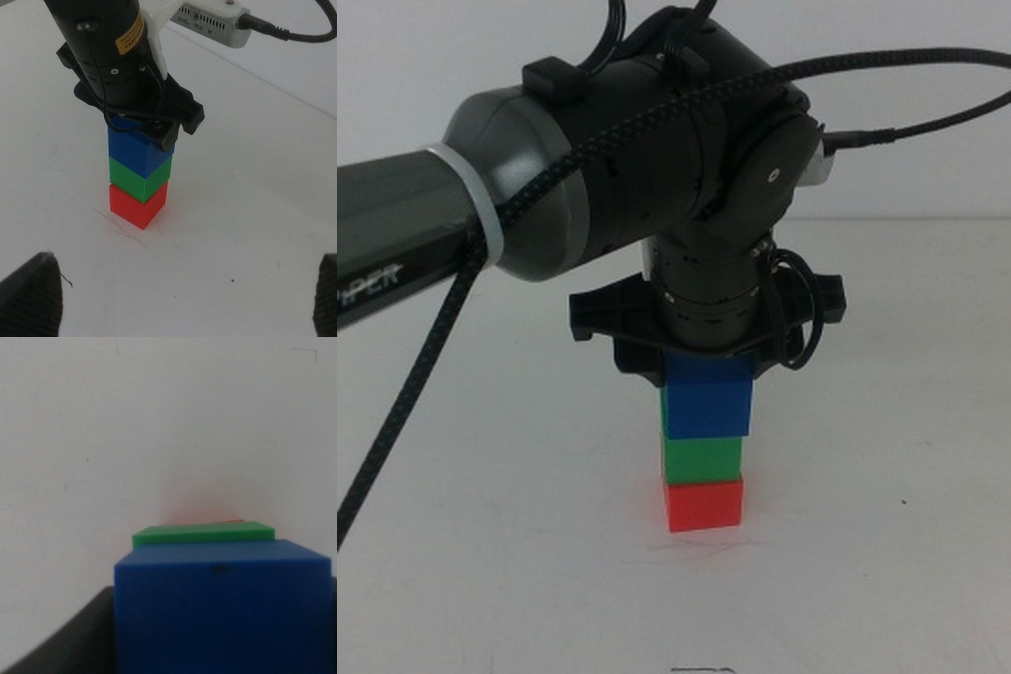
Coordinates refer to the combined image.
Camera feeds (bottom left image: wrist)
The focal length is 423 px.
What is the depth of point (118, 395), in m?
0.246
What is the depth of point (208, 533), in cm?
20.2
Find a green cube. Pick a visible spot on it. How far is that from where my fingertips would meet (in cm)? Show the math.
Where the fingertips would meet: pixel (226, 615), depth ≈ 11.9 cm
Green cube: pixel (204, 534), depth ≈ 20.1 cm
Ahead = object depth − fingertip depth = 20.1 − 11.9 = 8.2 cm
Right of the fingertips ≈ -0.8 cm
Down from the fingertips ≈ -1.7 cm
Total distance = √(ahead² + right² + down²) = √(8.2² + (-0.8)² + (-1.7)²) = 8.4 cm
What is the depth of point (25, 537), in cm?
24.5
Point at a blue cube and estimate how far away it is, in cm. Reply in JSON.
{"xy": [222, 610], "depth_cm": 10.5}
